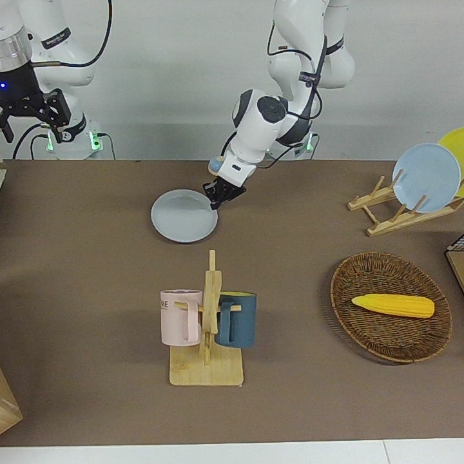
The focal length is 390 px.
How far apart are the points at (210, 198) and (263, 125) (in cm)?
27.4
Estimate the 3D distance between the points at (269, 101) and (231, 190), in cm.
26.5
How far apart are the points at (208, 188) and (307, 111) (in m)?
0.30
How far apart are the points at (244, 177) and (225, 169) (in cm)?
4.9
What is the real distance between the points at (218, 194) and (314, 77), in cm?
36.7
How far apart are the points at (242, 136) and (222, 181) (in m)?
0.15
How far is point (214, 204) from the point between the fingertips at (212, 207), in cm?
2.8
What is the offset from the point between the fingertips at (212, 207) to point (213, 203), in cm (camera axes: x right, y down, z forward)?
0.0, -0.9, -2.9
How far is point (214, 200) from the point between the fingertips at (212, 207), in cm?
4.8
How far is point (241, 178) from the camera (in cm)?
92.6
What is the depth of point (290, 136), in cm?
95.4
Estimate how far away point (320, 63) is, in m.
0.91
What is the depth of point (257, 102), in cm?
85.4
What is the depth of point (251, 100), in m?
0.91
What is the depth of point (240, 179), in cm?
92.5
